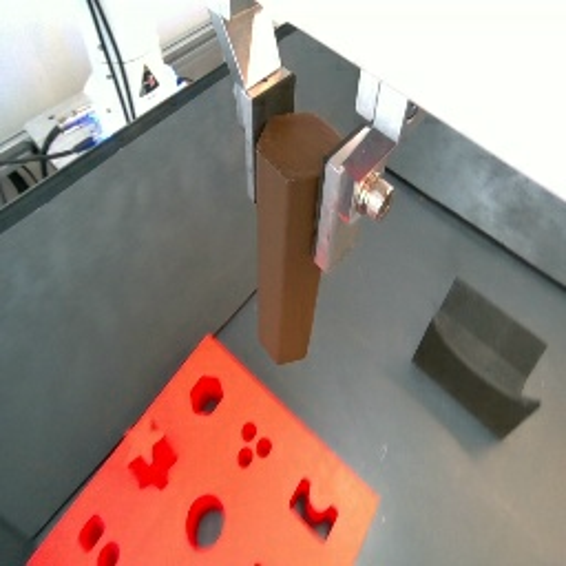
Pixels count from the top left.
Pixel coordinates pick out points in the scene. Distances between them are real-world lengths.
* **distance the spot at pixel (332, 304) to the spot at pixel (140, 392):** 26.8 centimetres
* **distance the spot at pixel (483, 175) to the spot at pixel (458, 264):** 11.8 centimetres
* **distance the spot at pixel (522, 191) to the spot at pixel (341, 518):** 45.8 centimetres
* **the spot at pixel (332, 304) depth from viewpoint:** 49.6 centimetres
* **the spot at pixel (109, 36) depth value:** 49.2 centimetres
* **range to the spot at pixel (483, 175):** 54.5 centimetres
